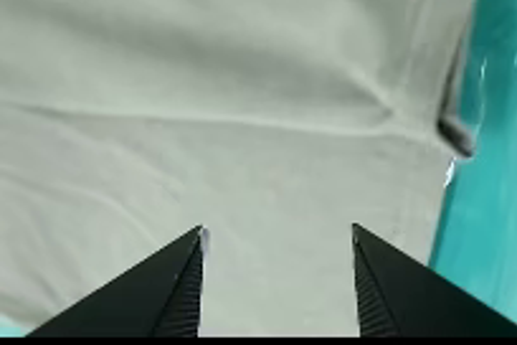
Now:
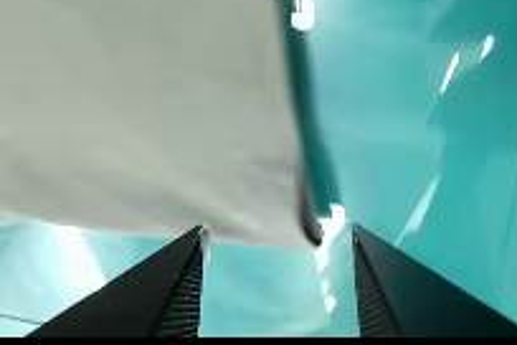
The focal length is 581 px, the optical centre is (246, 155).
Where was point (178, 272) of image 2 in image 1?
on the gripper
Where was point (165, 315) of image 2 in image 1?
on the gripper
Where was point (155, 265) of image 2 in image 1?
on the gripper
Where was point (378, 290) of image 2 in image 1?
on the gripper
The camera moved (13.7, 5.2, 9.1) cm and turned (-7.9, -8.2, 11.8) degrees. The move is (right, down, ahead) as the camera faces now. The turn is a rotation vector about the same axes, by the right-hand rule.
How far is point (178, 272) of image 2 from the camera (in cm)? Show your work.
In image 1: it moves with the camera, so can't triangulate
Depth ~ 13.5 cm
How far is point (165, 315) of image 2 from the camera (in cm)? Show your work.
In image 1: it moves with the camera, so can't triangulate
Depth ~ 12.7 cm
